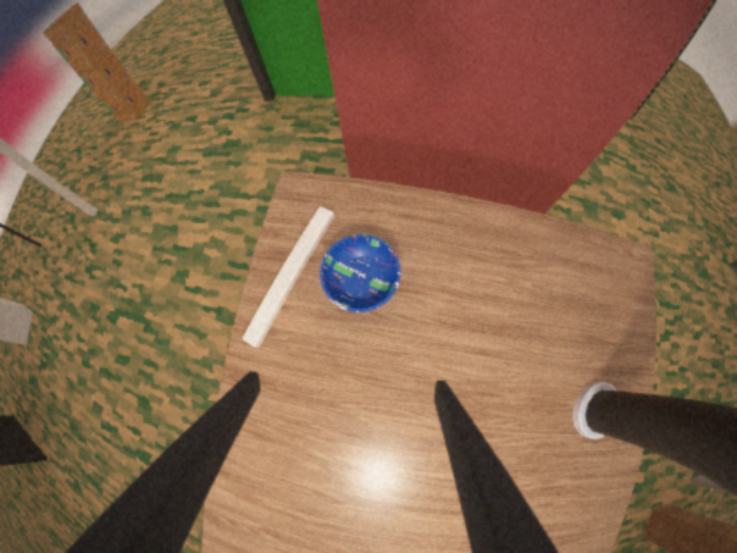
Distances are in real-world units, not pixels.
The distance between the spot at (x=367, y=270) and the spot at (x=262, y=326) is 17.2 centimeters.
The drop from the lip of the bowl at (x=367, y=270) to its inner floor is 2.7 centimeters.
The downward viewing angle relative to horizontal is 74 degrees.
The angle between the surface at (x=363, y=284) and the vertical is 90 degrees.
